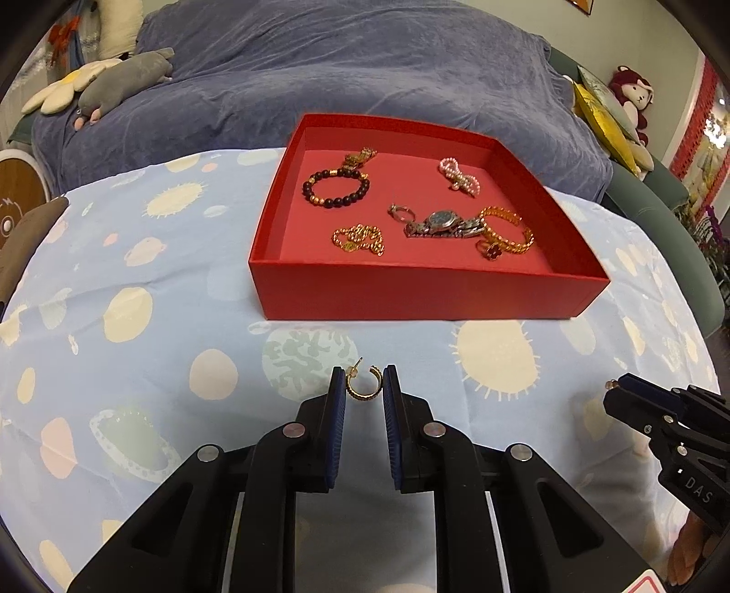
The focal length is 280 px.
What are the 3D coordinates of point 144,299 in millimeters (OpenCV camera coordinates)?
(-155, -5, 152)

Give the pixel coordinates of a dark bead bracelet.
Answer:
(336, 188)

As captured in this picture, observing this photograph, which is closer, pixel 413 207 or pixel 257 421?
pixel 257 421

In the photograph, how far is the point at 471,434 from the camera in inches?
5.34

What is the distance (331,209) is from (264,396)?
0.16 meters

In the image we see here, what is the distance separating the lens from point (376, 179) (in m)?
0.27

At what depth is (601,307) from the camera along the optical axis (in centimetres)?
21.0

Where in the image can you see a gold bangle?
[507,231]

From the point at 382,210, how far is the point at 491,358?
151 millimetres

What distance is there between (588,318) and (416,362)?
0.596 feet

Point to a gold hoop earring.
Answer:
(363, 382)

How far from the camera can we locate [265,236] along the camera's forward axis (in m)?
0.15

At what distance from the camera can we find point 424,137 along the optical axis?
28.7 centimetres

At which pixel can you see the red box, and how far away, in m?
(429, 292), 0.149 m

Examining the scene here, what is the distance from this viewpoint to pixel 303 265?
0.412ft

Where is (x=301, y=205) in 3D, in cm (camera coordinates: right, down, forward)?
(-5.6, -8.6, 22.7)

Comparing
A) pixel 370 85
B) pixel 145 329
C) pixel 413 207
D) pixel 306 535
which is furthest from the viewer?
pixel 370 85

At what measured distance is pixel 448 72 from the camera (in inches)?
30.07

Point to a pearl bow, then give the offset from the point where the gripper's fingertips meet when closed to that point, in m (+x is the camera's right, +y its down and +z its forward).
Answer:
[459,176], offset (0.100, -0.175, 0.140)

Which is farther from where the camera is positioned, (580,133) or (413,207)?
(580,133)

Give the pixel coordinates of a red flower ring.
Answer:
(492, 250)

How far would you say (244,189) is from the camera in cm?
23.4

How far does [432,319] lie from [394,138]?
0.771 feet
